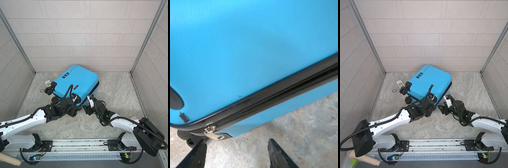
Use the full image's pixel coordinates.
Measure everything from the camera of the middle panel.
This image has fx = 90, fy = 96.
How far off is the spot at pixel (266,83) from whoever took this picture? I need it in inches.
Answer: 3.2 in
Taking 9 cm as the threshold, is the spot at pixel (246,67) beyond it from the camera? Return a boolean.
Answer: false
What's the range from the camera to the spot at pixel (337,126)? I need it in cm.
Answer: 19.4 cm
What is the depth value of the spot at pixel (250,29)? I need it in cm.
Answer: 5.4 cm
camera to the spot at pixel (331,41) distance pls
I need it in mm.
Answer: 81 mm
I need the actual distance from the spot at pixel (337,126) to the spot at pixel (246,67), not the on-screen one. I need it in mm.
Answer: 213 mm
